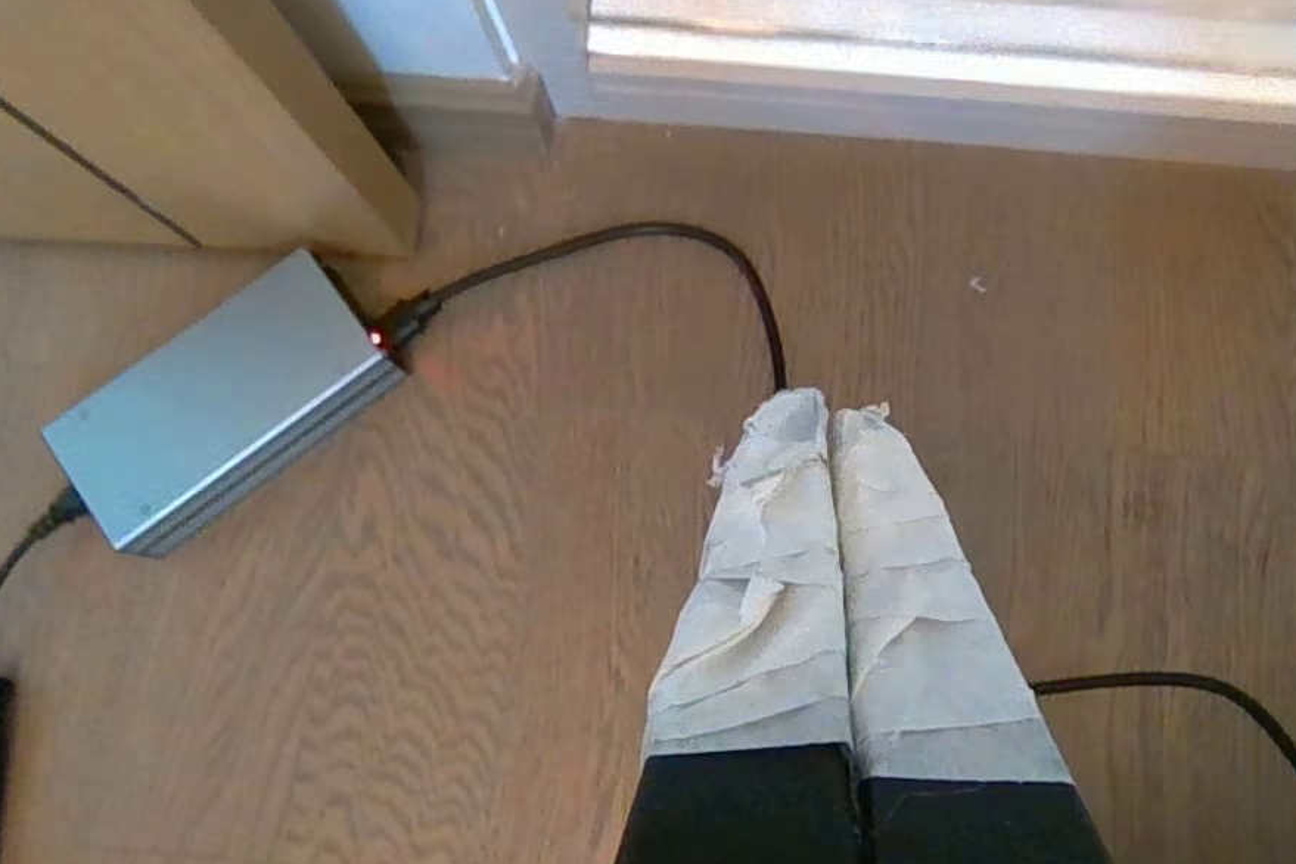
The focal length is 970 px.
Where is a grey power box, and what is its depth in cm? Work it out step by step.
Pixel: (192, 428)
Edges: (87, 503), (356, 314)
Apparent size = sqrt((356 - 87)^2 + (503 - 314)^2) = 329 px
Physical size ≈ 21.7 cm
Depth = focal length * physical size / apparent size = 970 * 21.7 / 329 = 64.0 cm
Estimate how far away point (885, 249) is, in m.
0.722
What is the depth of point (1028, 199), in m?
0.727
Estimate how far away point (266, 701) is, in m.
0.668
